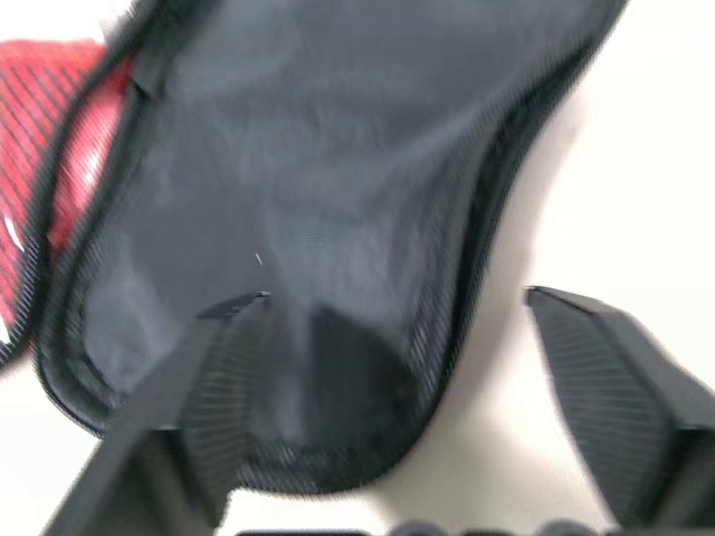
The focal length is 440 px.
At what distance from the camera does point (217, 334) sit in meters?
0.08

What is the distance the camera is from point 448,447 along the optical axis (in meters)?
0.11

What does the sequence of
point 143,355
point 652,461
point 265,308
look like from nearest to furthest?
point 652,461
point 265,308
point 143,355

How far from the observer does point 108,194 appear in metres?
0.16

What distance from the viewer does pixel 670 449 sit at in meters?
0.06

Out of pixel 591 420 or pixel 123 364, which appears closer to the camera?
pixel 591 420

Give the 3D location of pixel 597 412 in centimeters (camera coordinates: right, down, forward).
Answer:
(4.2, 2.5, 7.5)

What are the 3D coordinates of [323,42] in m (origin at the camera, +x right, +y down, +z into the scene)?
(-0.009, -0.077, 0.149)

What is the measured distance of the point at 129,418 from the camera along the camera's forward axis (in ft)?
0.20

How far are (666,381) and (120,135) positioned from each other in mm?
176

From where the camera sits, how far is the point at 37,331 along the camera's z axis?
14.8 centimetres

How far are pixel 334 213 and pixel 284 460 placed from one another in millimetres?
67

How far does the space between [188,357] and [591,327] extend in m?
0.07

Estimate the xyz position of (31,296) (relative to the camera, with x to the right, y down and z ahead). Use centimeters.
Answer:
(-11.2, 1.0, 15.3)

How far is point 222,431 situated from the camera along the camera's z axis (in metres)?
0.07

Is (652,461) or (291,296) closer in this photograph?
(652,461)

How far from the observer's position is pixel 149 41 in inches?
6.58

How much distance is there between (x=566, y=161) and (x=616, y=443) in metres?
0.09

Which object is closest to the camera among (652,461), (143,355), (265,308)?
(652,461)

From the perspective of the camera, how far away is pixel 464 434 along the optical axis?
108 mm

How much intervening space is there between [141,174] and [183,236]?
34mm

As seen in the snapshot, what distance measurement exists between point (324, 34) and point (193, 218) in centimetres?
7.7

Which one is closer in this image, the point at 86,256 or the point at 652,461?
the point at 652,461
